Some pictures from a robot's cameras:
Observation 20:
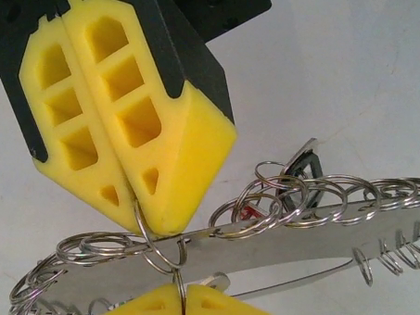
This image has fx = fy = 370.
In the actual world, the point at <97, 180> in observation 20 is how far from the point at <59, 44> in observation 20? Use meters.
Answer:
~0.038 meters.
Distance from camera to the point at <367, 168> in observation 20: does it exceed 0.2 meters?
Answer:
Yes.
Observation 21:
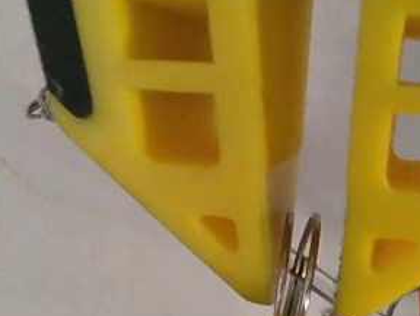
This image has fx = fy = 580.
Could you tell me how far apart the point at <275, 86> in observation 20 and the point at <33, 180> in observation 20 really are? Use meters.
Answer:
~0.274 meters.
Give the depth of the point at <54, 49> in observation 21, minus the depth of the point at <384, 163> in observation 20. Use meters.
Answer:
-0.206 meters.
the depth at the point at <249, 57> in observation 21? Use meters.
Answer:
~0.061 meters.
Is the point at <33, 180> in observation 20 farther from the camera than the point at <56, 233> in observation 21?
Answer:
Yes.
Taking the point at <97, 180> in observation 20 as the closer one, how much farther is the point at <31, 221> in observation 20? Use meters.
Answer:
~0.270 meters.
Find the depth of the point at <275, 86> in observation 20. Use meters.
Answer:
~0.335 meters.
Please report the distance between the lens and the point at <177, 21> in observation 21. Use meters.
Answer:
~0.070 meters.
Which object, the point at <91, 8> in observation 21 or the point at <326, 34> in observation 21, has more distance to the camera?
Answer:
The point at <326, 34> in observation 21.
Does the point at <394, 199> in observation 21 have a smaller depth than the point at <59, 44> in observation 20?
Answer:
Yes.
